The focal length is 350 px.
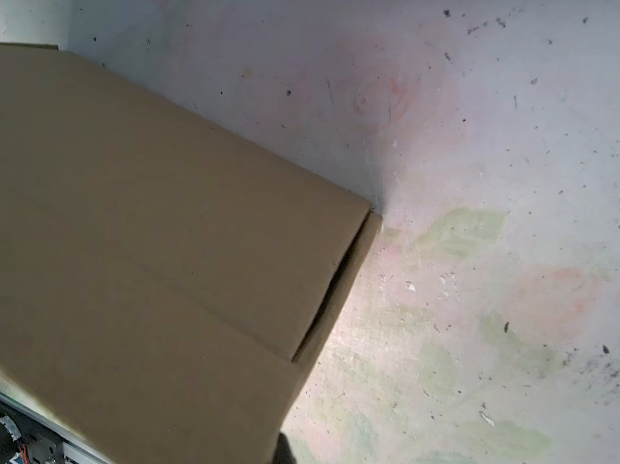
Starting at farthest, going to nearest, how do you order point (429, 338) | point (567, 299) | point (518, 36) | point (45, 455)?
1. point (45, 455)
2. point (429, 338)
3. point (567, 299)
4. point (518, 36)

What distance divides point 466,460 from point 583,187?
0.19 m

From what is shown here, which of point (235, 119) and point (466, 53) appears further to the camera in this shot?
point (235, 119)

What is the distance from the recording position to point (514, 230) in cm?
22.6

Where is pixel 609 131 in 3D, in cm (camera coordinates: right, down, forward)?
(14.8, -4.7, 20.5)

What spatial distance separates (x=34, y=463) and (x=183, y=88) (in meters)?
0.52

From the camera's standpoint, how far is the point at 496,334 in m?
0.24

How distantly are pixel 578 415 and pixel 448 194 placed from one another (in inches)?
5.95

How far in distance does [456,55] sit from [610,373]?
0.637 ft

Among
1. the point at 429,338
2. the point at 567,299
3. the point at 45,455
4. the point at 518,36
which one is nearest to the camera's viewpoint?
the point at 518,36

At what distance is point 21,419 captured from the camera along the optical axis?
42.0 cm

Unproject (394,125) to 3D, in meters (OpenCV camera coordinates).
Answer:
(0.050, -0.060, 0.230)

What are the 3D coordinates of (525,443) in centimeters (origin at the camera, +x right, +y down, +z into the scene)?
(14.1, 13.3, 25.2)

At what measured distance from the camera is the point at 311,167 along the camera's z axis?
249 mm

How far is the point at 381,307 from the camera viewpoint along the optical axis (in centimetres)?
25.8

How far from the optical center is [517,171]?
0.719 feet

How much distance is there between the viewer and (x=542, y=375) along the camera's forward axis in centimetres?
24.0

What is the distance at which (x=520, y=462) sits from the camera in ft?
0.84

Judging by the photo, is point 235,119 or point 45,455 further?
point 45,455

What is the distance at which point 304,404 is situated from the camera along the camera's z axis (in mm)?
295

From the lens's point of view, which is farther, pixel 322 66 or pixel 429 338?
pixel 429 338

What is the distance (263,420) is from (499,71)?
209 millimetres

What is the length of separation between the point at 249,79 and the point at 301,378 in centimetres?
20.5
